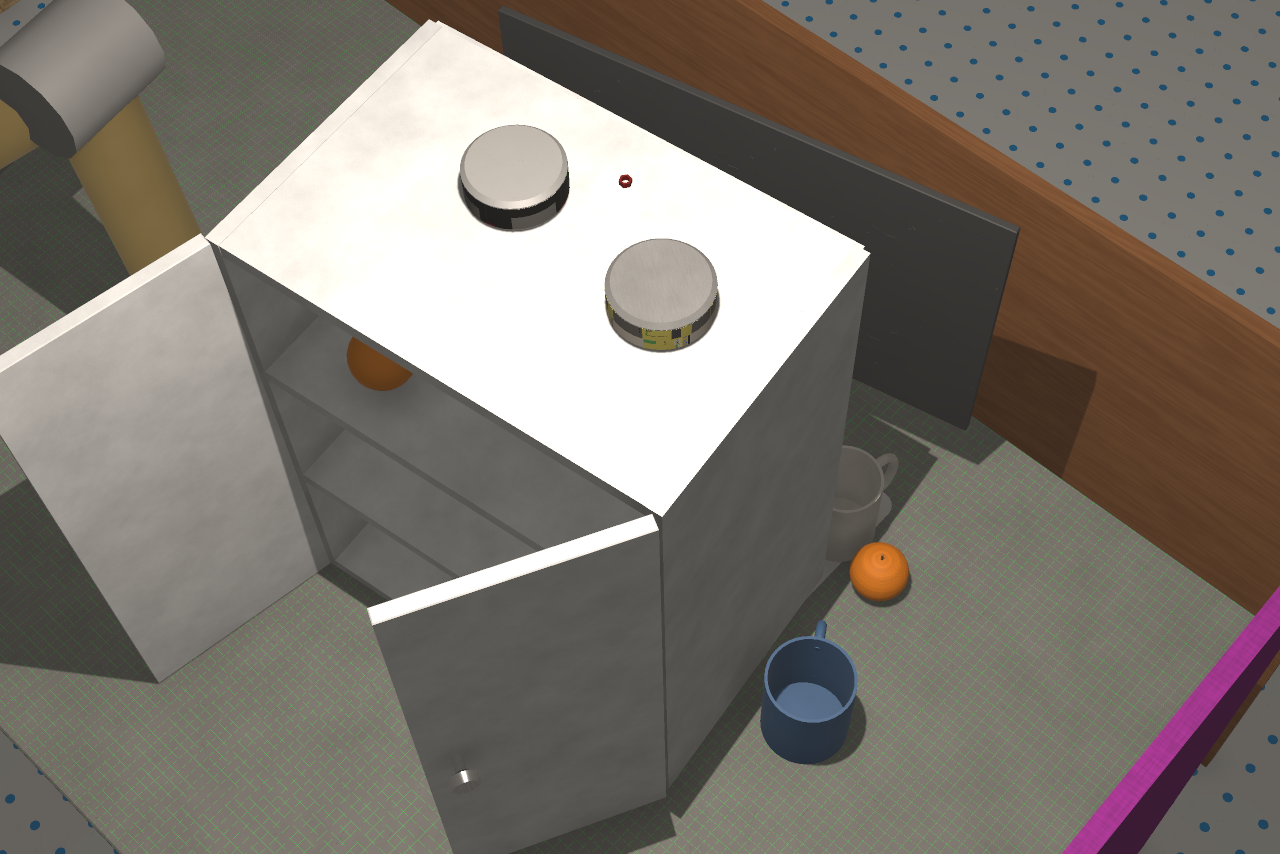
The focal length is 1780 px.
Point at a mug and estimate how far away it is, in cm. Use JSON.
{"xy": [808, 693], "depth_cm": 179.0}
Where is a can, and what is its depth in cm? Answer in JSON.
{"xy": [515, 177], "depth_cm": 138.6}
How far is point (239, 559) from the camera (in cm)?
175.3
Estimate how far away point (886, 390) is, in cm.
182.9
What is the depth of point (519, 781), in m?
1.57
